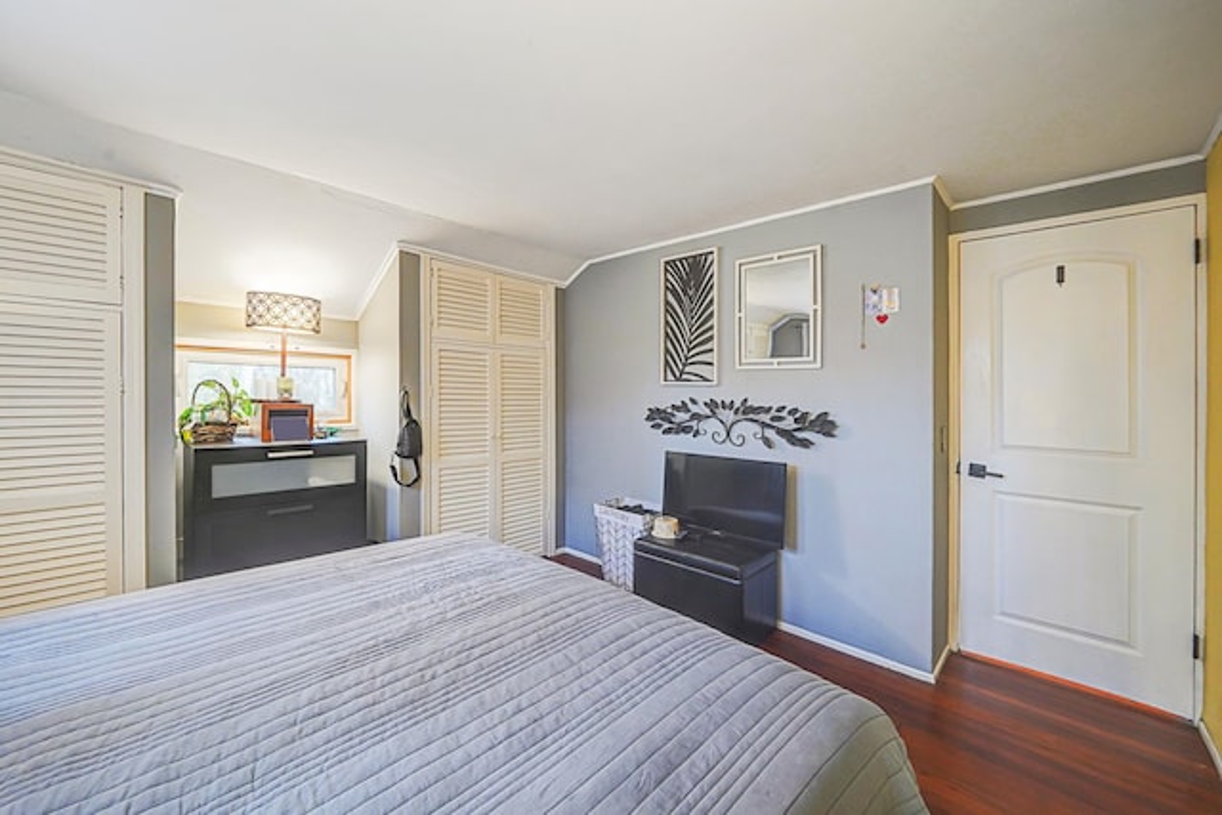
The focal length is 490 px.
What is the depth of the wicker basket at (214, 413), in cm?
264.8
